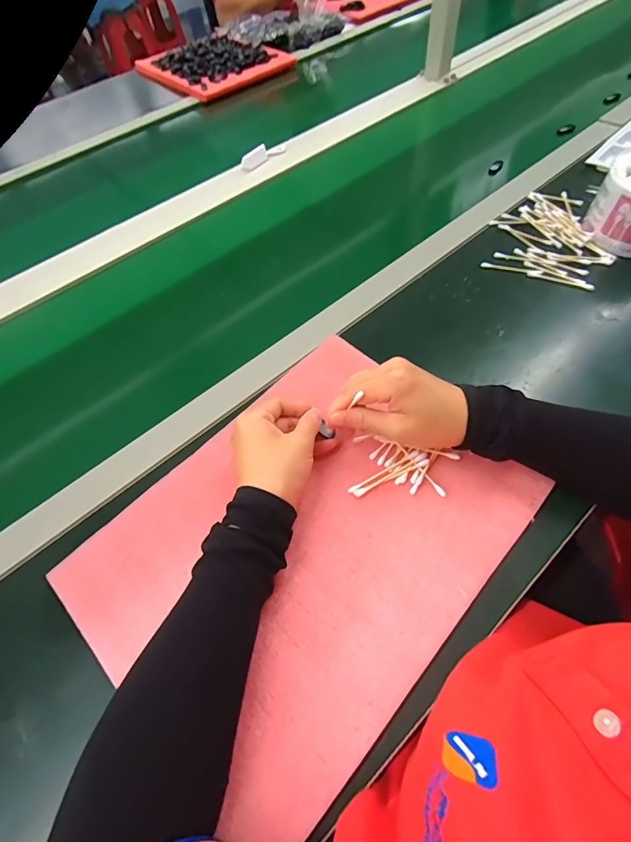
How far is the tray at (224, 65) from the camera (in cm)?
93.3
